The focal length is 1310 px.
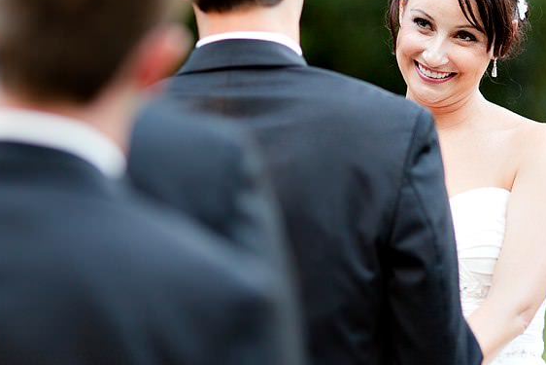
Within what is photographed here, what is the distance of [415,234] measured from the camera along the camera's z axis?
2.45 m

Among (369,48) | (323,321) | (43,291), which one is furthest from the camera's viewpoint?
(369,48)

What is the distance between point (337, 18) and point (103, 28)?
12.7 m

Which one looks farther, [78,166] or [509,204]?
[509,204]

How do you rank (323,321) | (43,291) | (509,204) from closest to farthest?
1. (43,291)
2. (323,321)
3. (509,204)

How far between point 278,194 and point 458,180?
162 cm

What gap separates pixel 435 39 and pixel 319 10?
34.4 ft

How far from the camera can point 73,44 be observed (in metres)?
1.53

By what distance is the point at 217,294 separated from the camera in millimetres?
1526

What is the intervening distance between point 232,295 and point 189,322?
2.3 inches

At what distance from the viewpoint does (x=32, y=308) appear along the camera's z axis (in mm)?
1498

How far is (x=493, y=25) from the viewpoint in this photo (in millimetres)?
3854

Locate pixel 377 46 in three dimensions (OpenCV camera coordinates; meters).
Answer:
(1.10, -1.43, 13.70)

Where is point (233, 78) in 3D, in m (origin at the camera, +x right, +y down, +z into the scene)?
(-0.08, -0.20, 2.55)

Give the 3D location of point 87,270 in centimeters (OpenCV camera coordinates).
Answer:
(-21, 10, 151)

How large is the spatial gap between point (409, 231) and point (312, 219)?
18 cm

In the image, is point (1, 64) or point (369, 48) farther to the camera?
point (369, 48)

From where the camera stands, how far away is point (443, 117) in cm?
407

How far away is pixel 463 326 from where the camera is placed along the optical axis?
258 centimetres

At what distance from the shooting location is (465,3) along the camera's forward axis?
12.6 ft

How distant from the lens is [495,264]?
3.73 metres

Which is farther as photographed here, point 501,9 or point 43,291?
point 501,9

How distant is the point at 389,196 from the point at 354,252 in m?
0.12
